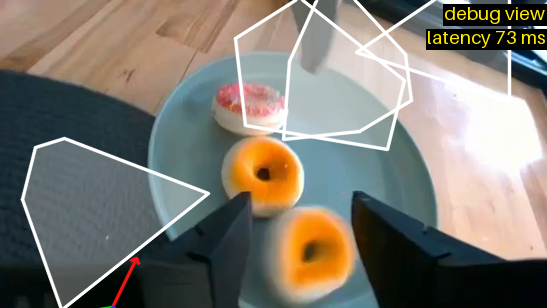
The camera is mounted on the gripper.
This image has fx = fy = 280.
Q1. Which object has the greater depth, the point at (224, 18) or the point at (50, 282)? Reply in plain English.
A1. The point at (224, 18), by depth.

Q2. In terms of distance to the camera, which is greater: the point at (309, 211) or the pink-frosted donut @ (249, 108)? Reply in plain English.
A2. The pink-frosted donut @ (249, 108) is farther.

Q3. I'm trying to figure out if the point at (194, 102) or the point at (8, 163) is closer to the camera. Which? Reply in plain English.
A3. It looks like the point at (8, 163) is nearer.

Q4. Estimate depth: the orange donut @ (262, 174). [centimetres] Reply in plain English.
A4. I'd estimate 16.1 centimetres.

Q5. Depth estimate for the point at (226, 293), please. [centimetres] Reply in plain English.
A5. I'd estimate 7.3 centimetres.

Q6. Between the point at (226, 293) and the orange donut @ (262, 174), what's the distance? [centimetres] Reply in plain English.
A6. That's roughly 9.1 centimetres.

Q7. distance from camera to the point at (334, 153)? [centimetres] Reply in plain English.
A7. I'd estimate 20.0 centimetres.

